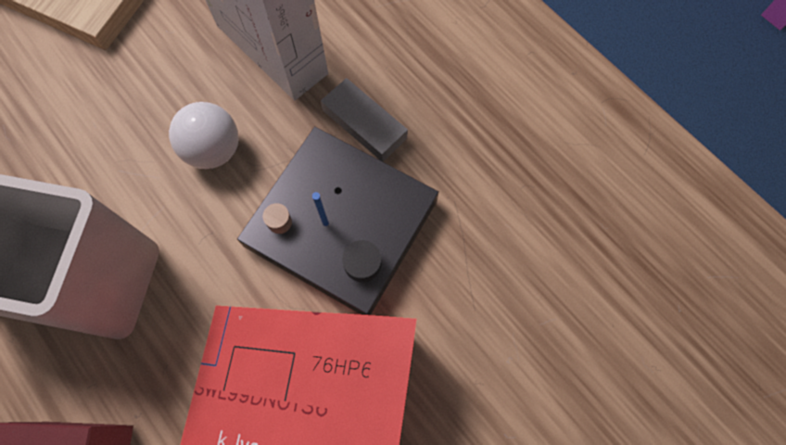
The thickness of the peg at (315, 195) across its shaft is 0.4 cm.
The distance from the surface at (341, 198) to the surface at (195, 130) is 9.8 cm.
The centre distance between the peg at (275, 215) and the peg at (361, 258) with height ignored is 5.9 cm.
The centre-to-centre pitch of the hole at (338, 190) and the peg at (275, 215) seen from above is 4.1 cm.
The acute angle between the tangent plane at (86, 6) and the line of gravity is 90°.
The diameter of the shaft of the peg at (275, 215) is 1.6 cm.
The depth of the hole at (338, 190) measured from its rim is 1.0 cm.
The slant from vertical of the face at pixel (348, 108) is 90°.
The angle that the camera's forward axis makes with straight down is 19°.
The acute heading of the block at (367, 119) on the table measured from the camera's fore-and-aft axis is 46°.
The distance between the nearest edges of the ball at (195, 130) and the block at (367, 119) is 5.8 cm.
